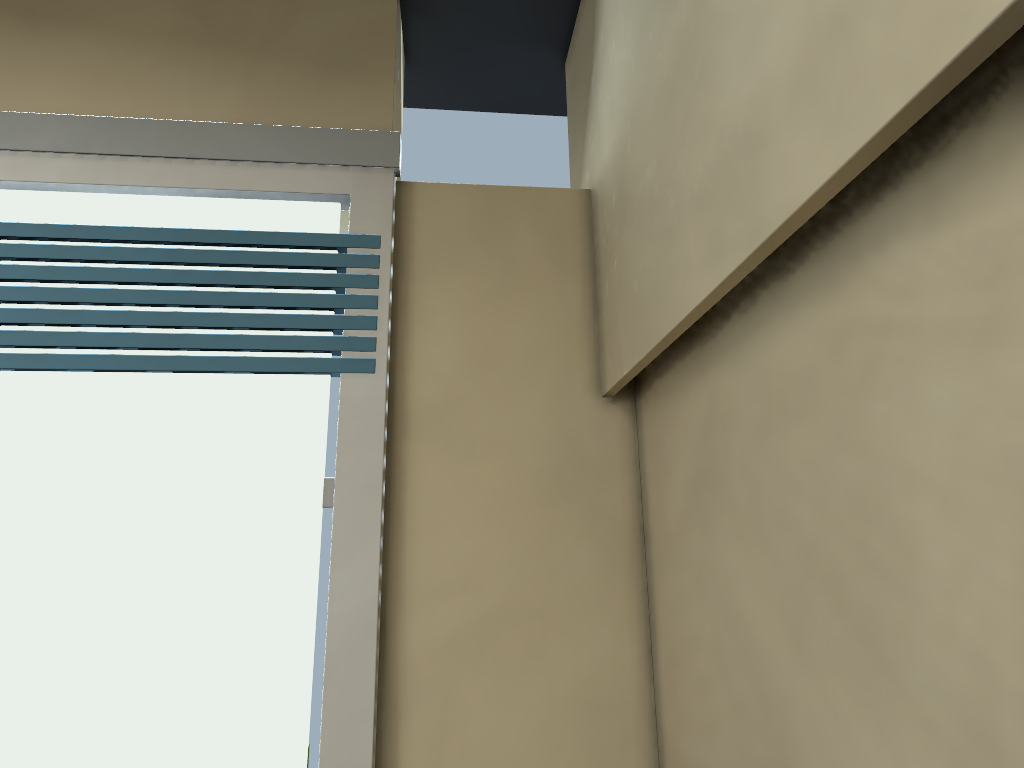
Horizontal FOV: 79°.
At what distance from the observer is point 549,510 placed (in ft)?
3.654

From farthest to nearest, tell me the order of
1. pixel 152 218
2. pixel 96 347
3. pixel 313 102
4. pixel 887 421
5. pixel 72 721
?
pixel 313 102 > pixel 152 218 > pixel 96 347 > pixel 72 721 > pixel 887 421

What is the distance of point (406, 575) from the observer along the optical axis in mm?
1062

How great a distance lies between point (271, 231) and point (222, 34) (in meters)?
0.487

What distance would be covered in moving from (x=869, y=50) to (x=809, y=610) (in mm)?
486

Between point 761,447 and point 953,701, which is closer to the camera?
point 953,701

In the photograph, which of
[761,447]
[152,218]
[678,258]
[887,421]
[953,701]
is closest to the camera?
[953,701]

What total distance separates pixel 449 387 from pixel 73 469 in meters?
0.630

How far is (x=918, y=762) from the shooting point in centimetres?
46.7

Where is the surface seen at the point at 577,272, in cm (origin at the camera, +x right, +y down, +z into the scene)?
(12.9, -22.0, 123.6)

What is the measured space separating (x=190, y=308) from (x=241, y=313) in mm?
94

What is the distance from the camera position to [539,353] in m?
1.186

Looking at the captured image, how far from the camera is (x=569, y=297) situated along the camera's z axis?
4.005 ft

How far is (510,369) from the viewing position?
1172 millimetres

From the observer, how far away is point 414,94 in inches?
66.83

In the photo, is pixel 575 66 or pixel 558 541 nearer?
pixel 558 541

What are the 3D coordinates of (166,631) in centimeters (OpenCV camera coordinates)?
(-54.0, 38.7, 97.9)

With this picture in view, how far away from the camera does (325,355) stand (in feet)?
3.657

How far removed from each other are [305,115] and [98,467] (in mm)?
763

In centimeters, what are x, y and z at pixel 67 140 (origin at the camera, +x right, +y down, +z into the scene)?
(-81.5, -44.6, 114.9)

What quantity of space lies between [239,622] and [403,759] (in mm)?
338

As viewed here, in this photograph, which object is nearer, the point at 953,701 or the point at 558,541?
the point at 953,701

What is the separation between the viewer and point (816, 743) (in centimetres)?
59.6
